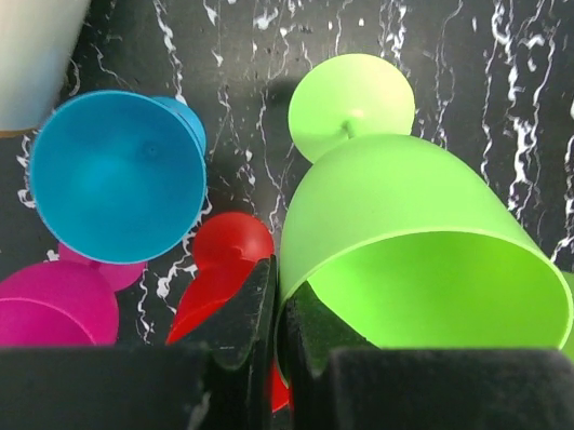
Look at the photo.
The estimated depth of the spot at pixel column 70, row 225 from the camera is 8 inches.
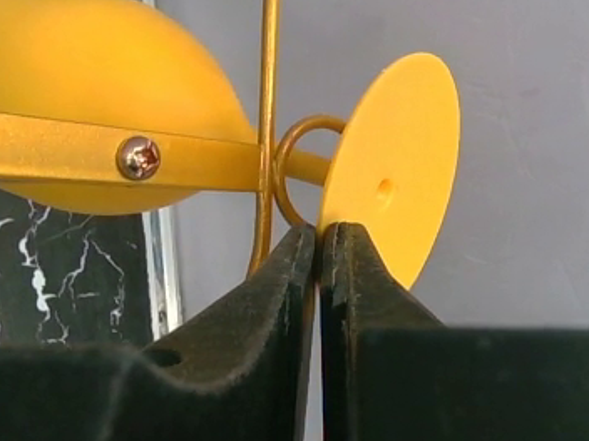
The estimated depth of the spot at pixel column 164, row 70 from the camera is 7 inches.
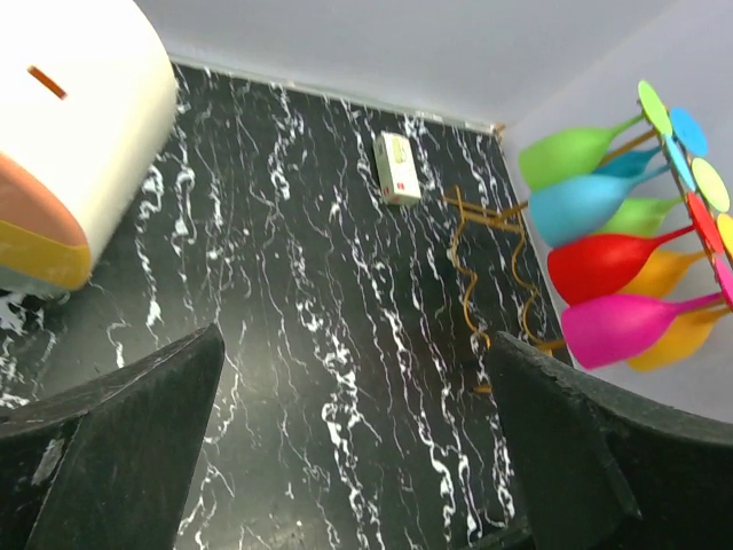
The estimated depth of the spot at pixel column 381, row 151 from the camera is 29 inches.
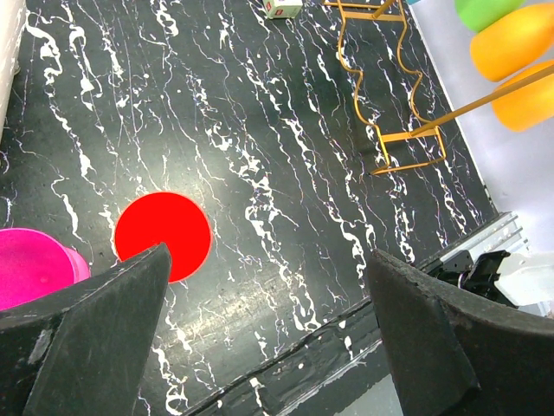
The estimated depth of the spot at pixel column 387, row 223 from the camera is 24 inches.
